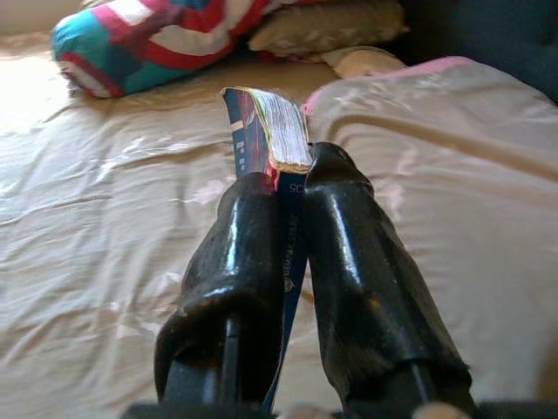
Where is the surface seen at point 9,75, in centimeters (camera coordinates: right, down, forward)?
(-73.5, -36.0, 95.4)

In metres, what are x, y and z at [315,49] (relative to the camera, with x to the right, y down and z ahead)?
(0.100, -0.404, 0.890)

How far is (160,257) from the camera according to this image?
51.2cm

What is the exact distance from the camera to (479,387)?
0.318 metres

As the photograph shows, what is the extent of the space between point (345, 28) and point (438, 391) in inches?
37.46

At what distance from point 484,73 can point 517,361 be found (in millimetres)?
527

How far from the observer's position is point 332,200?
0.231 feet

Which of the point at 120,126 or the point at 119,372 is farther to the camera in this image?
the point at 120,126

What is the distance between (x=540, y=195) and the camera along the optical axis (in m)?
0.416

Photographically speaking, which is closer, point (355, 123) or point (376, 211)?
point (376, 211)

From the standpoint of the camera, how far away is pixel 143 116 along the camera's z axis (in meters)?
0.795

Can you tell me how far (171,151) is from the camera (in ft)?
2.287

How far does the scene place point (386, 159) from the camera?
0.510 metres

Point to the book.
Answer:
(266, 132)

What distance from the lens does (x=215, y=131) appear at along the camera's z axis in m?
0.739

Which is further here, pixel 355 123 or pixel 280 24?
pixel 280 24

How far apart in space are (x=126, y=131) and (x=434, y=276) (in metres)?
0.671

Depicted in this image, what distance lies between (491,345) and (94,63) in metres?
0.881
